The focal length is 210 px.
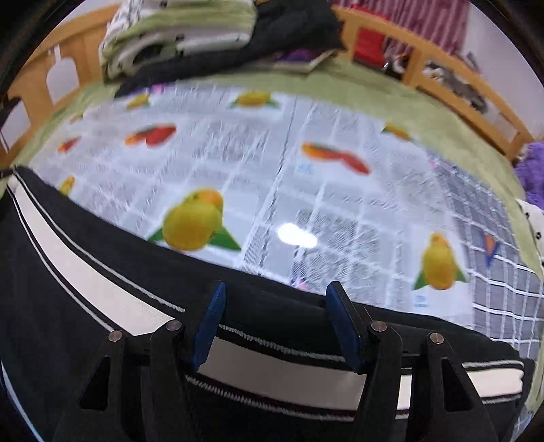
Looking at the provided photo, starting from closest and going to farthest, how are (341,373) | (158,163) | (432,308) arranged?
(341,373) → (432,308) → (158,163)

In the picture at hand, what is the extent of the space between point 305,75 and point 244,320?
0.552 m

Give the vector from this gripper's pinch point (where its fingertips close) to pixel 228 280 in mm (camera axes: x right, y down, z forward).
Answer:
(-31, -5, 2)

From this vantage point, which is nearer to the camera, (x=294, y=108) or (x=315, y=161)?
(x=315, y=161)

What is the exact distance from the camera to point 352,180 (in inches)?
8.07

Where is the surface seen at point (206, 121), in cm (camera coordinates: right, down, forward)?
(-9.3, -14.7, 24.1)

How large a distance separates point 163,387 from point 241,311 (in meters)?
0.076

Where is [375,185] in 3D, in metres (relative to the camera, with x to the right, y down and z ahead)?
(0.108, -0.051, 0.206)

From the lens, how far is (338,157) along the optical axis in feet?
0.733

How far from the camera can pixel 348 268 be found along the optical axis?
157 millimetres

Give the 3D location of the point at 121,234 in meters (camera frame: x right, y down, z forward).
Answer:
(-0.127, 0.002, 0.139)

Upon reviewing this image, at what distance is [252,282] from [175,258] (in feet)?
0.187

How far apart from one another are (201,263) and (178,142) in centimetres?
16.3

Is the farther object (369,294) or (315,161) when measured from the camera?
(315,161)

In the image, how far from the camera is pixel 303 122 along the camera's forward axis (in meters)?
0.258

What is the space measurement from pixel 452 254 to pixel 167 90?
0.546 m

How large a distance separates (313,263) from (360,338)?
0.089 m

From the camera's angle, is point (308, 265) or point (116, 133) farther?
point (116, 133)

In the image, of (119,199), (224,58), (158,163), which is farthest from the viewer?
(224,58)

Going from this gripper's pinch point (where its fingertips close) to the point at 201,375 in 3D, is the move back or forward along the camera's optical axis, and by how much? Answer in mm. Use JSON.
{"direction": "back", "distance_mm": 33}

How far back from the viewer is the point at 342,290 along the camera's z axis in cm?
10.5

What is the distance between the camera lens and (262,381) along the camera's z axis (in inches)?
3.96

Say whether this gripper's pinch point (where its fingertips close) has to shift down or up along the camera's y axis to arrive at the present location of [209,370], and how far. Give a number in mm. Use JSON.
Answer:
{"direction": "down", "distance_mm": 45}

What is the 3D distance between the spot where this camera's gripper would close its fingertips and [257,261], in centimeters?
3.2

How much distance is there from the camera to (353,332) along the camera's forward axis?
2.89 inches

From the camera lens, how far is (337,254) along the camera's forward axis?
0.533ft

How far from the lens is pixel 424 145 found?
0.931 ft
